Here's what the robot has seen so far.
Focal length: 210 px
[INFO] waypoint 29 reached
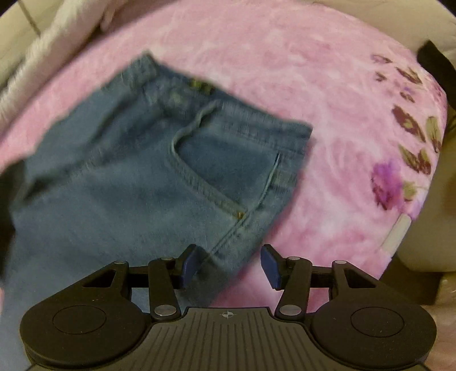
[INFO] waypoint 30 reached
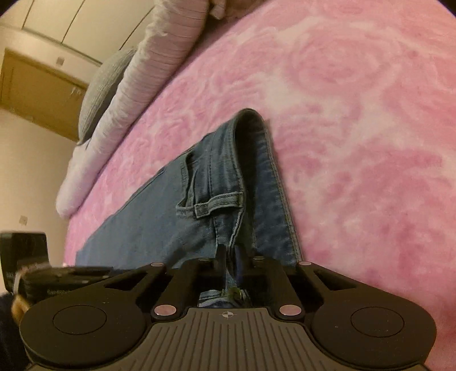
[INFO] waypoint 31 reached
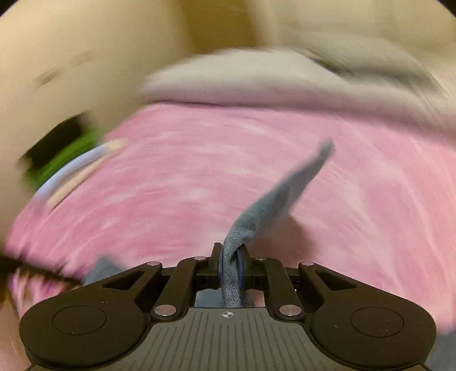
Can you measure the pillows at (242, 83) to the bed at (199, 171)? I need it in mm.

325 millimetres.

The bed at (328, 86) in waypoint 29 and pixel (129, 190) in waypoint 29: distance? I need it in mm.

274 millimetres.

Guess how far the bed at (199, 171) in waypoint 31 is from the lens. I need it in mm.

409 millimetres.

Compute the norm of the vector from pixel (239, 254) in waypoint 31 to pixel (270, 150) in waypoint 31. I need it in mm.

330 millimetres.

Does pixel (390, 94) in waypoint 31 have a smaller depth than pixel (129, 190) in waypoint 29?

No.

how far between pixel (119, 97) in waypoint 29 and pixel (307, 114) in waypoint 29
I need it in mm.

260 millimetres.

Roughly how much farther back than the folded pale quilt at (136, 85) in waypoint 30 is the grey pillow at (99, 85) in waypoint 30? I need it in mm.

112 millimetres.

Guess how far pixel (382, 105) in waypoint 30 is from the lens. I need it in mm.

116 millimetres.

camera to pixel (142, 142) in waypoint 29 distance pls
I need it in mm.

222 millimetres.

